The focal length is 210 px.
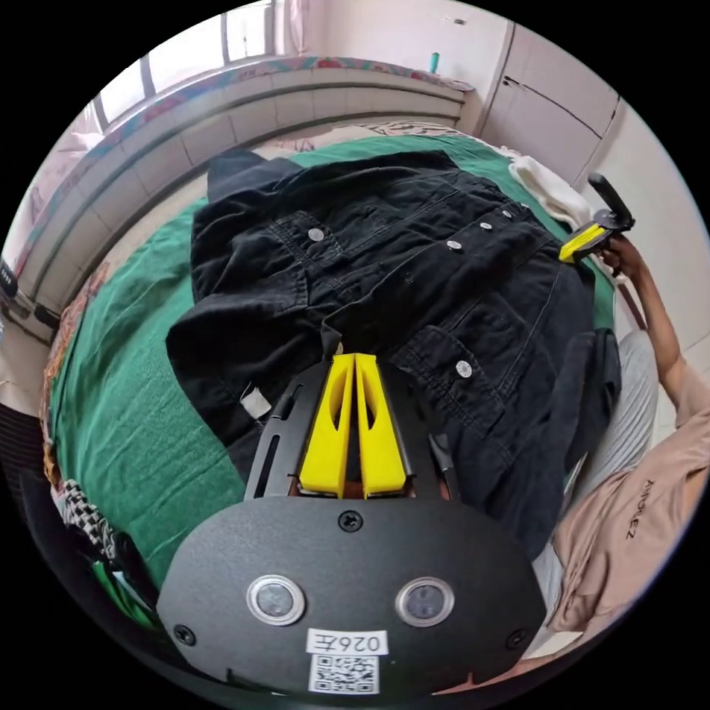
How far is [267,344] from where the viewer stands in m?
0.190

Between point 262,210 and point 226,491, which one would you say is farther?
point 262,210

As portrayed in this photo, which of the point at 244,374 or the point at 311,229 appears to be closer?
the point at 244,374

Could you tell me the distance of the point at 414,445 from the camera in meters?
0.072

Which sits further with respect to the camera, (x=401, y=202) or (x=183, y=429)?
(x=401, y=202)

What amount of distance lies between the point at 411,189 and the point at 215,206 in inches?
12.37

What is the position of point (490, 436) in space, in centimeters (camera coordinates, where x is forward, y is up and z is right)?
(17.9, -8.3, 13.9)

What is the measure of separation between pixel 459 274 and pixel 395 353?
0.133 metres

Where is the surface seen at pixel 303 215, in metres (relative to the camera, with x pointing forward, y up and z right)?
(0.255, 0.197, -0.073)

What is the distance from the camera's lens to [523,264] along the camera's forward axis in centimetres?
26.3

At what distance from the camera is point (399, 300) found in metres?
0.212

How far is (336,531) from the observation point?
0.043 m

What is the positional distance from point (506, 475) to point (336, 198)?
1.389 ft

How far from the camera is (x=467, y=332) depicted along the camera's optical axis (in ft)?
0.714

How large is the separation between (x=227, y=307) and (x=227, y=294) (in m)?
0.042

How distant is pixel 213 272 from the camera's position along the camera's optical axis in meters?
0.211

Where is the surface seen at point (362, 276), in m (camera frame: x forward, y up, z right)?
(0.220, 0.086, 0.008)

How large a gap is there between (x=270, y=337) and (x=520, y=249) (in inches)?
15.94

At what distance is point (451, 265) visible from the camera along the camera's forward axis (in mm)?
232

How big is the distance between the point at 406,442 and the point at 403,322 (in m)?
0.156

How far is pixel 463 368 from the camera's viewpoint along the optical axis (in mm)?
205
